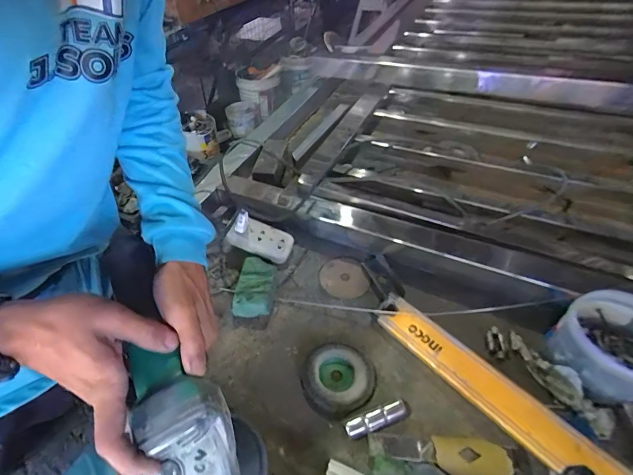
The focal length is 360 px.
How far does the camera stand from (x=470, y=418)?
462mm

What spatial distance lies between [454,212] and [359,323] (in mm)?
295

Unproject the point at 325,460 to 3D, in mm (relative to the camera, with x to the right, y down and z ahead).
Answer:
(8, 265, 425)

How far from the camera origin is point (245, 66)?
8.468 feet

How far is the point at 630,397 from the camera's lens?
441 mm

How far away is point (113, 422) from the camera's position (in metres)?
0.245

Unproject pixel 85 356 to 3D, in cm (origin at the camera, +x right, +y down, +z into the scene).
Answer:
(-17.1, 8.8, 24.5)

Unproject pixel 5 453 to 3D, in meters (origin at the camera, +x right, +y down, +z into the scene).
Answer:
(-0.356, 0.247, 0.369)

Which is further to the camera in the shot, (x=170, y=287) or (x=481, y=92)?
(x=481, y=92)

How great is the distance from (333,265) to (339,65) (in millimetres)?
779

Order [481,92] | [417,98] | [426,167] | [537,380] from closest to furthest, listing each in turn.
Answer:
[537,380] → [426,167] → [481,92] → [417,98]

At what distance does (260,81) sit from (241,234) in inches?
86.78

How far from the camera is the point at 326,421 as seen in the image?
45.0cm

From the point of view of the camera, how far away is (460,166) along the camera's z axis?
805 millimetres

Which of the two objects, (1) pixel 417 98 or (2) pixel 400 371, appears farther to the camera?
(1) pixel 417 98

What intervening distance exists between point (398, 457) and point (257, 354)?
0.222 meters

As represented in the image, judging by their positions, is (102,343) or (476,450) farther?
(476,450)

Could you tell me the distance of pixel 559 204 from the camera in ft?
2.527

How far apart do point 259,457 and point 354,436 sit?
0.491ft

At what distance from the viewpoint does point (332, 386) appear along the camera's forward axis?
0.483m

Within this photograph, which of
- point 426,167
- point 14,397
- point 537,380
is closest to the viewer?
point 14,397

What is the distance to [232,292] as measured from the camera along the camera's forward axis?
563mm

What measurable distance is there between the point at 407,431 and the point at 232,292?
1.006 ft
